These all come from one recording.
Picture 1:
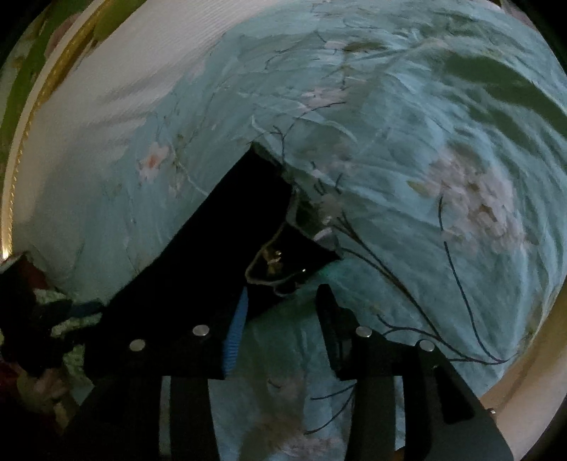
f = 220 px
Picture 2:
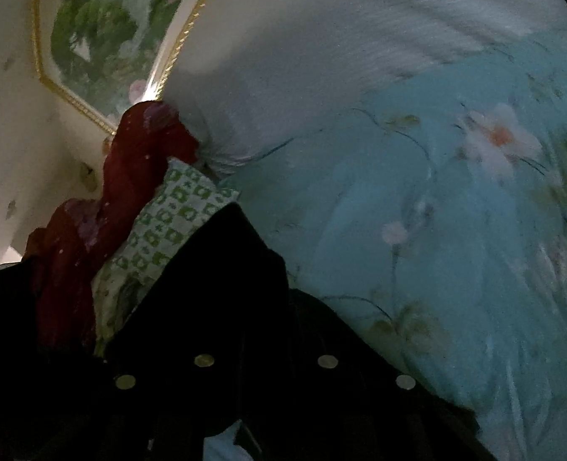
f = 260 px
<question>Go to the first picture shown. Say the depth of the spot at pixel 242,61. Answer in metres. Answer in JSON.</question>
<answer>{"estimate_m": 0.317}</answer>
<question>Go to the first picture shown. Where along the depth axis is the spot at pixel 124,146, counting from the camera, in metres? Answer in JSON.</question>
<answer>{"estimate_m": 0.446}</answer>
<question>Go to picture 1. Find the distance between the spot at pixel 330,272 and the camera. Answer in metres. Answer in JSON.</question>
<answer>{"estimate_m": 0.129}</answer>
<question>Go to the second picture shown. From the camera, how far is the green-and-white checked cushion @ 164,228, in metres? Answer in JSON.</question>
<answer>{"estimate_m": 0.605}</answer>
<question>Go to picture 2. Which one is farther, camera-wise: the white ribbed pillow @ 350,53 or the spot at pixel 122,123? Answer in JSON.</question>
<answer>{"estimate": "spot at pixel 122,123"}</answer>
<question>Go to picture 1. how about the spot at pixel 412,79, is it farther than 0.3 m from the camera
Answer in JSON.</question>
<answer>{"estimate": false}</answer>
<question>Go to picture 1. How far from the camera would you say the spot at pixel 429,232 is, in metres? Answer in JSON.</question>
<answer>{"estimate_m": 0.100}</answer>
